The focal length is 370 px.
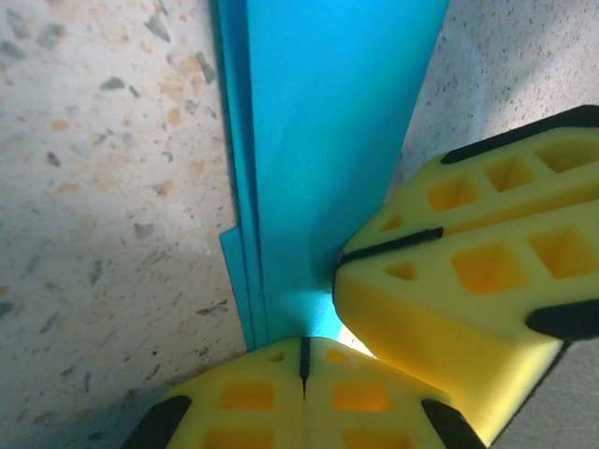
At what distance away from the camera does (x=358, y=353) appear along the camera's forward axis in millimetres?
80

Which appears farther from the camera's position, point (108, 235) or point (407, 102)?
point (407, 102)

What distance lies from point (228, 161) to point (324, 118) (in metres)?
0.019

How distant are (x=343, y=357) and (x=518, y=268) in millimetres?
39

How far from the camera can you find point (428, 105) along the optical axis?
0.107 m

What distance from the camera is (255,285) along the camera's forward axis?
77 millimetres

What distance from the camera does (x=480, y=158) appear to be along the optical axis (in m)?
0.083

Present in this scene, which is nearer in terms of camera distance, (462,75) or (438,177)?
(438,177)

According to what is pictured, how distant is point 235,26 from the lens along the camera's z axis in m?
0.057

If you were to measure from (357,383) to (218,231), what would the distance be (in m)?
0.039

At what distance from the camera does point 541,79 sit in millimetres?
172

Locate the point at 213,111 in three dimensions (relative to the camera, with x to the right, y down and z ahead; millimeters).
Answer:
(-14, -19, 61)

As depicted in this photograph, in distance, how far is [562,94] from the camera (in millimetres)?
204

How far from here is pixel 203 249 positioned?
0.219 ft

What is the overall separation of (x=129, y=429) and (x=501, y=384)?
6.4cm

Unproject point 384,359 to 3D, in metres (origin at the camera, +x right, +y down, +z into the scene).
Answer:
(0.018, 0.028, 0.076)

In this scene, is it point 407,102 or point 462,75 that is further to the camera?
point 462,75

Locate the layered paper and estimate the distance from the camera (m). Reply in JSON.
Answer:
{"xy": [318, 140], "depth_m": 0.069}
